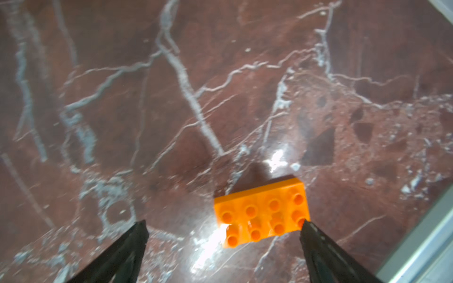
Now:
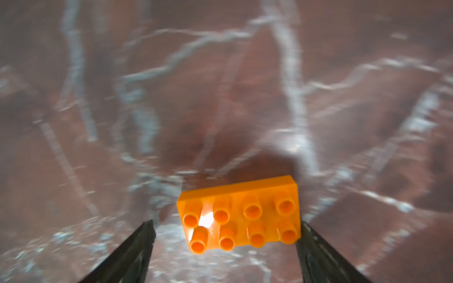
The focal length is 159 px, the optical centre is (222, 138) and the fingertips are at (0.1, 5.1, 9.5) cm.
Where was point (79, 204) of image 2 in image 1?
[36, 220]
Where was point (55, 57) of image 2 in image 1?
[11, 100]
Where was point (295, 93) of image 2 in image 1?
[191, 97]
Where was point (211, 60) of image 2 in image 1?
[128, 85]
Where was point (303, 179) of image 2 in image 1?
[215, 160]
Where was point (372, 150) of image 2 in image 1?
[256, 127]
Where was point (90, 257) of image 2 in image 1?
[50, 273]
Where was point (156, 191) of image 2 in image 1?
[102, 194]
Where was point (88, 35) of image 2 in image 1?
[36, 81]
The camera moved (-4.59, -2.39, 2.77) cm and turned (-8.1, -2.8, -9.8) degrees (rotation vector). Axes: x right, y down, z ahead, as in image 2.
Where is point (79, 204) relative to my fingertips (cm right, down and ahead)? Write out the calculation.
In image 1: (36, 220)
Lens distortion: small
Without the rotation = (36, 220) rotated by (8.1, 2.8, 9.8) degrees = (53, 162)
Shift in y = 162 - 204 = -42 px
Pixels from centre = 162 - 138 = 24 px
Depth = (focal length * move down - pixels from centre * move ahead) / shift = (159 * (-2.39) - 24 * 2.77) / (-42) = (-380.01 - 66.48) / (-42) = -446.49 / (-42) = 10.6 cm
Right of the camera ~ -9.6 cm
Down from the camera ~ 4.1 cm
From the fingertips = (right, down, depth) - fingertips = (-9.6, 4.1, 10.6) - (0.1, 5.1, 9.5) = (-9.7, -1.0, 1.1) cm
Is that point where the fingertips would close? no
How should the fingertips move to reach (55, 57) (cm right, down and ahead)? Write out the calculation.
In image 1: (11, 100)
Lens distortion: small
Without the rotation = (11, 100) rotated by (8.1, 2.8, 9.8) degrees = (31, 43)
Shift in x = 31 - 55 = -24 px
Pixels from centre = 31 - 222 = -191 px
Depth = (focal length * move right - pixels from centre * move ahead) / shift = (159 * (-4.59) - (-191) * 2.77) / (-24) = (-729.81 - (-529.07)) / (-24) = -200.74 / (-24) = 8.4 cm
Right of the camera ~ -8.8 cm
Down from the camera ~ -4.0 cm
From the fingertips = (right, down, depth) - fingertips = (-8.8, -4.0, 8.4) - (0.1, 5.1, 9.5) = (-8.9, -9.1, -1.1) cm
Is that point where the fingertips would close? no
